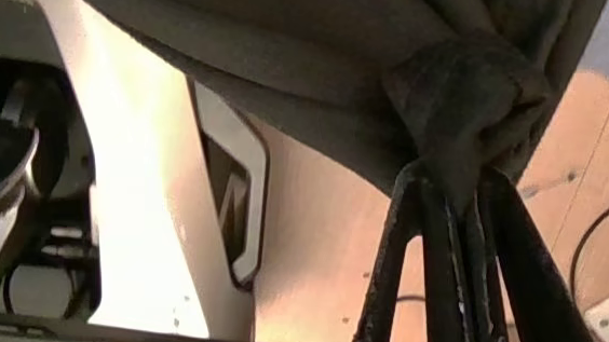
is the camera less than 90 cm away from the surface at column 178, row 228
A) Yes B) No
A) Yes
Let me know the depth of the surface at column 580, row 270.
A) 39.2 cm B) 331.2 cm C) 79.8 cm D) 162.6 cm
C) 79.8 cm
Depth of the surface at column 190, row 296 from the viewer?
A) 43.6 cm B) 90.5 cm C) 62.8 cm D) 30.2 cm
C) 62.8 cm
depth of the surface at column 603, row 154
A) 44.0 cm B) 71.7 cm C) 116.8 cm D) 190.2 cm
B) 71.7 cm
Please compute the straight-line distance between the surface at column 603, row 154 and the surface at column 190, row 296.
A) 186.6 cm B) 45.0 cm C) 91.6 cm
B) 45.0 cm
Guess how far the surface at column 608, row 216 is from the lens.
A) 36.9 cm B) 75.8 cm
B) 75.8 cm
